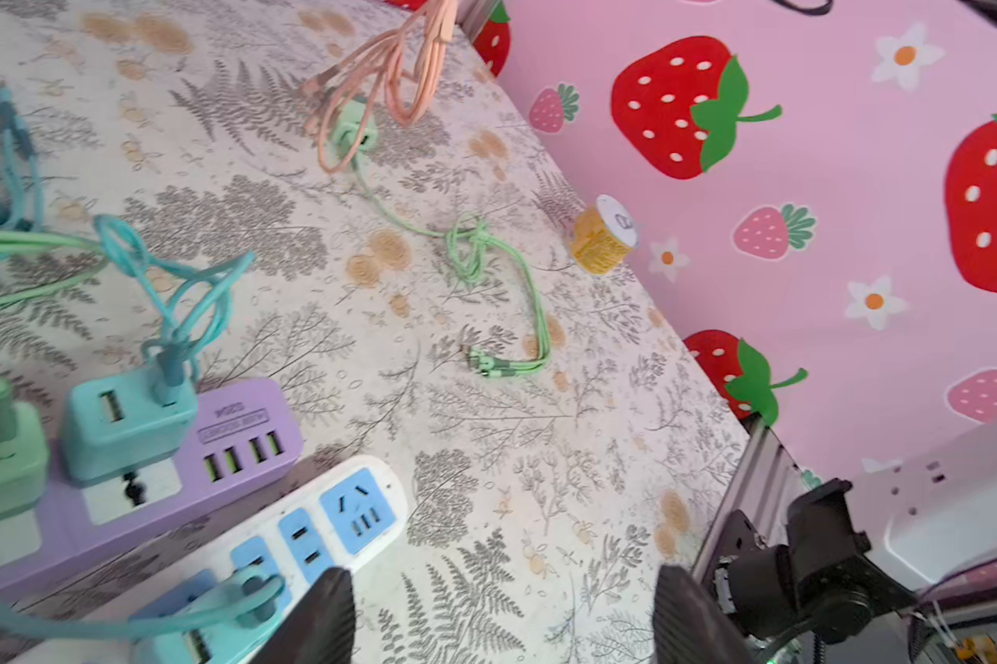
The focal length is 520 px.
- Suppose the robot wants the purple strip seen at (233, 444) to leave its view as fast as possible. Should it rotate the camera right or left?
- right
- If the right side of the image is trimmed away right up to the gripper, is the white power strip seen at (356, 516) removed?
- no
